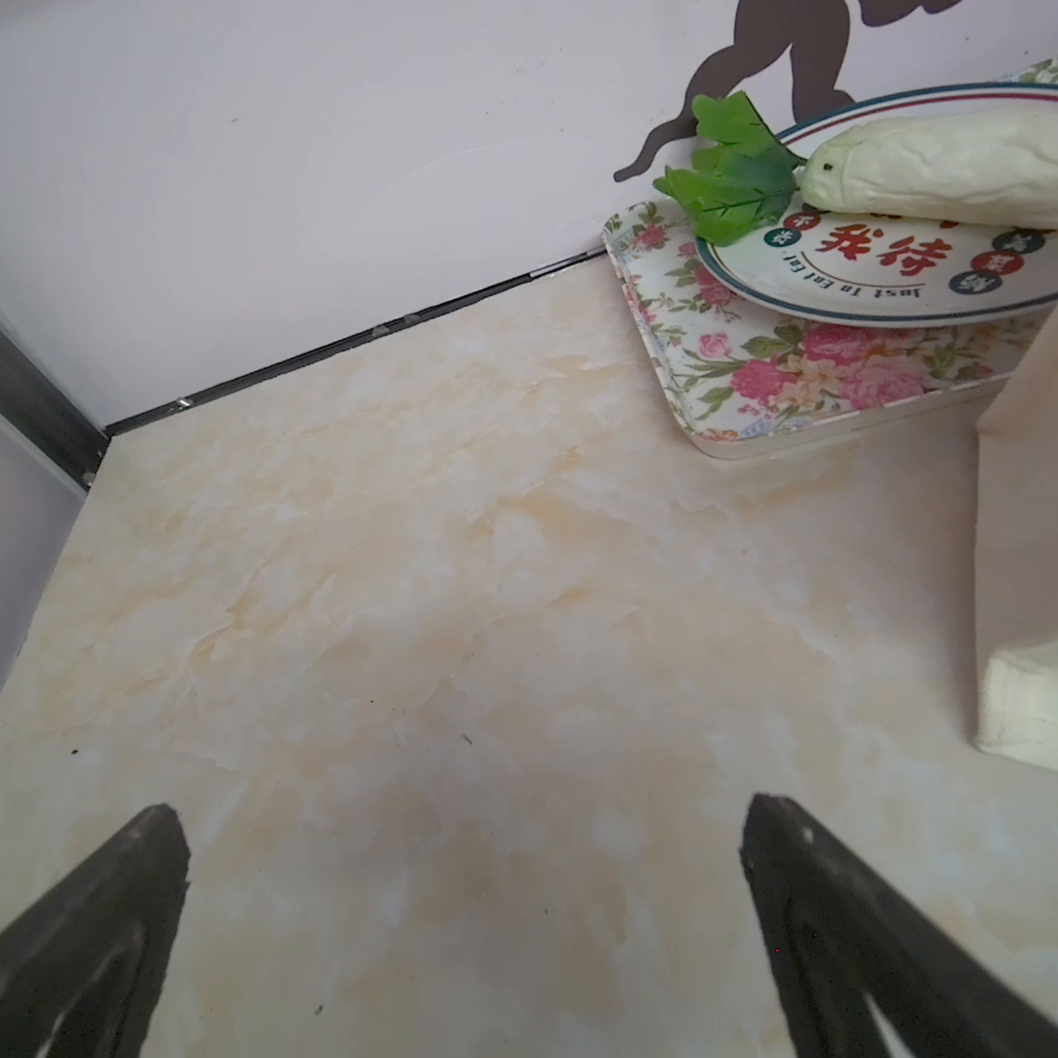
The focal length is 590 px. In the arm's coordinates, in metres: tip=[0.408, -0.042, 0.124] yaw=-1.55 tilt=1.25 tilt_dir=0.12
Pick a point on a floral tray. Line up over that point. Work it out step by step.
Floral tray: at (770, 380)
Spot straight below the gripper: (576, 964)
Offset right in the picture ≈ 0.123 m
Offset up in the picture ≈ 0.203 m
Picture right, in the arm's axes = (cos(yaw), sin(yaw)) = (cos(-1.55), sin(-1.55)) = (0.021, -1.000)
Picture up, in the arm's axes = (-sin(yaw), cos(yaw)) = (1.000, 0.021)
Move = offset right · picture right + offset up · picture up = 0.123 · (0.021, -1.000) + 0.203 · (1.000, 0.021) = (0.206, -0.119) m
New position = tip + move = (0.408, -0.042) + (0.206, -0.119) = (0.614, -0.161) m
Length of the move = √(0.206² + (-0.119)²) = 0.238 m
Lined up to begin with (within 0.02 m)? 0.238 ≥ 0.02, so no
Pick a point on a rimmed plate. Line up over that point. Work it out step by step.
Rimmed plate: at (864, 270)
Spot straight below the gripper: (576, 964)
Offset right in the picture ≈ 0.184 m
Offset up in the picture ≈ 0.253 m
Picture right, in the arm's axes = (cos(yaw), sin(yaw)) = (cos(-1.55), sin(-1.55)) = (0.021, -1.000)
Picture up, in the arm's axes = (-sin(yaw), cos(yaw)) = (1.000, 0.021)
Move = offset right · picture right + offset up · picture up = 0.184 · (0.021, -1.000) + 0.253 · (1.000, 0.021) = (0.257, -0.179) m
New position = tip + move = (0.408, -0.042) + (0.257, -0.179) = (0.665, -0.221) m
Length of the move = √(0.257² + (-0.179)²) = 0.313 m
Lined up to begin with (within 0.02 m)? 0.313 ≥ 0.02, so no
